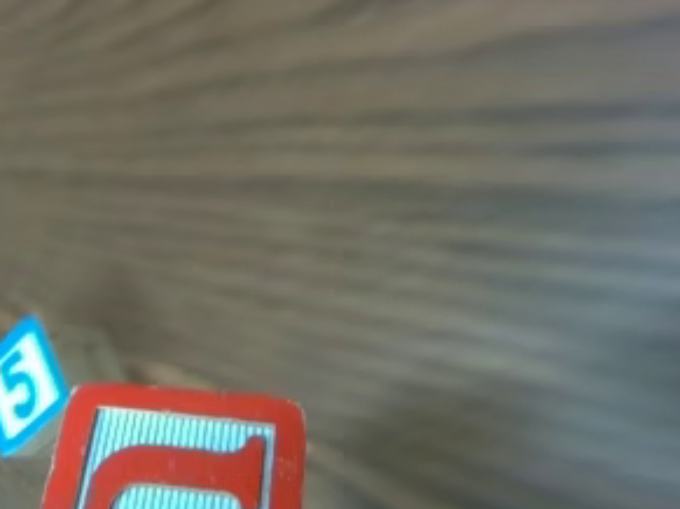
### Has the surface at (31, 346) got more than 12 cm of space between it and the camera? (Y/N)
Y.

